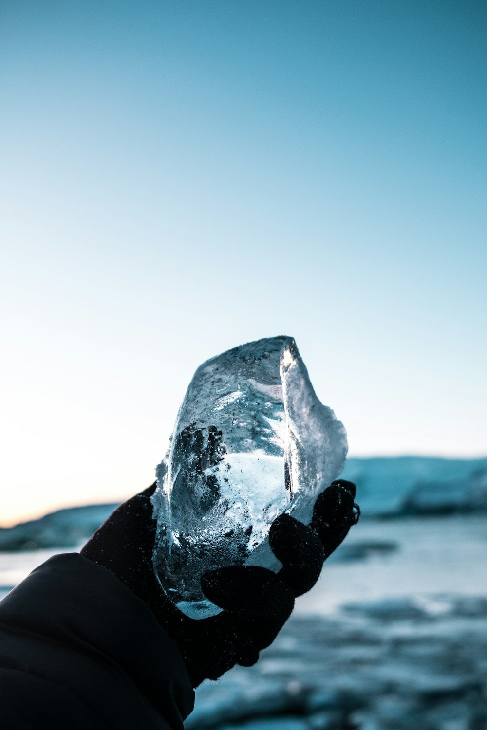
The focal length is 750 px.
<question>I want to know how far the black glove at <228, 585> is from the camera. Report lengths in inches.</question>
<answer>~14.5 in</answer>
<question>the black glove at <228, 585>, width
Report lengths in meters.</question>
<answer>~0.102 m</answer>
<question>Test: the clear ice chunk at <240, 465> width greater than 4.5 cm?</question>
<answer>yes</answer>
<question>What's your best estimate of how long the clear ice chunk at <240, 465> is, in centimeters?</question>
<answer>~15.7 cm</answer>
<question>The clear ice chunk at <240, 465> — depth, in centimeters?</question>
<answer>~40.1 cm</answer>
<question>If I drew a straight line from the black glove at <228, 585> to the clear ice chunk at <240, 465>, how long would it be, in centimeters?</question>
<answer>~6.4 cm</answer>
